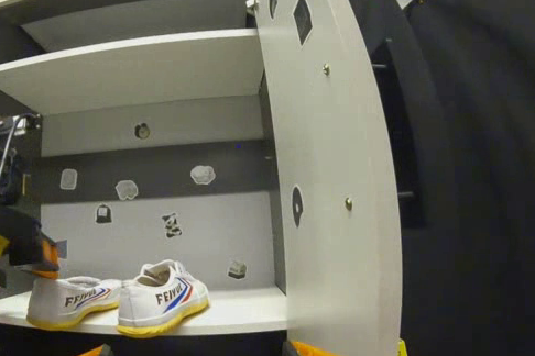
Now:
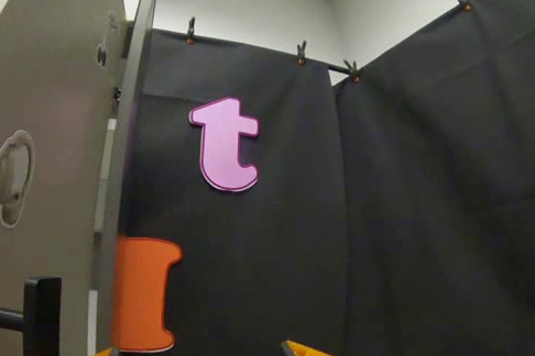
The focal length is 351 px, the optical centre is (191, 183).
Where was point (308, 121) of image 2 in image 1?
[391, 39]
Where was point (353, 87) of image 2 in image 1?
[420, 8]
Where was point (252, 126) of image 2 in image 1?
hidden
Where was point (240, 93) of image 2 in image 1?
hidden
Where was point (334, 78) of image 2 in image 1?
[401, 3]
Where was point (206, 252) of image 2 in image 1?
hidden
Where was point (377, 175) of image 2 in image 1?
[461, 80]
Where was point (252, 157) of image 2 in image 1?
hidden
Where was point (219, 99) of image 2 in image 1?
hidden
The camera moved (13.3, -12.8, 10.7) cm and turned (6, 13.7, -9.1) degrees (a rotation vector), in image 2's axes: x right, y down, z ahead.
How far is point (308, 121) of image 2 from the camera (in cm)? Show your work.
In image 1: (391, 39)
Lens distortion: too large to triangulate
Depth ≈ 105.1 cm
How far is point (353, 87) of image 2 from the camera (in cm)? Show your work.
In image 1: (420, 8)
Lens distortion: too large to triangulate
Depth ≈ 111.2 cm
